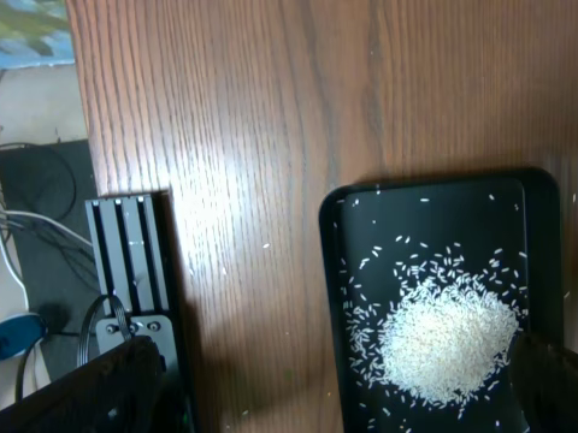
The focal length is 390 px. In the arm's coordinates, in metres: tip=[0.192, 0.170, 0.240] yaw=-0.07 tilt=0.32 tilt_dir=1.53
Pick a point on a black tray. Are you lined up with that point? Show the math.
Black tray: pixel (347, 229)
Where the gripper would land: (332, 216)
Offset right in the picture: about 0.014 m
Offset up in the picture: about -0.012 m
Picture right, in the arm's axes = (cos(yaw), sin(yaw)) = (cos(-0.07), sin(-0.07)) = (0.998, -0.070)
Picture up, in the arm's axes = (-sin(yaw), cos(yaw)) = (0.070, 0.998)
Move = offset right * picture right + offset up * picture up = 0.014 * (0.998, -0.070) + (-0.012) * (0.070, 0.998) = (0.013, -0.013) m
Goal = tip + move = (0.192, 0.170) + (0.013, -0.013) = (0.205, 0.157) m
Distance to move = sqrt(0.013^2 + (-0.013)^2) = 0.018 m
Lined up (within 0.02 m)? 0.018 < 0.02, so yes
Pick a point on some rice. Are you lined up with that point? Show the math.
Rice: pixel (443, 343)
Where the gripper would land: (332, 216)
Offset right in the picture: about 0.104 m
Offset up in the picture: about -0.117 m
Picture right, in the arm's axes = (cos(yaw), sin(yaw)) = (cos(-0.07), sin(-0.07)) = (0.998, -0.070)
Picture up, in the arm's axes = (-sin(yaw), cos(yaw)) = (0.070, 0.998)
Move = offset right * picture right + offset up * picture up = 0.104 * (0.998, -0.070) + (-0.117) * (0.070, 0.998) = (0.096, -0.124) m
Goal = tip + move = (0.192, 0.170) + (0.096, -0.124) = (0.288, 0.046) m
Distance to move = sqrt(0.096^2 + (-0.124)^2) = 0.157 m
Lined up (within 0.02 m)? 0.157 >= 0.02, so no
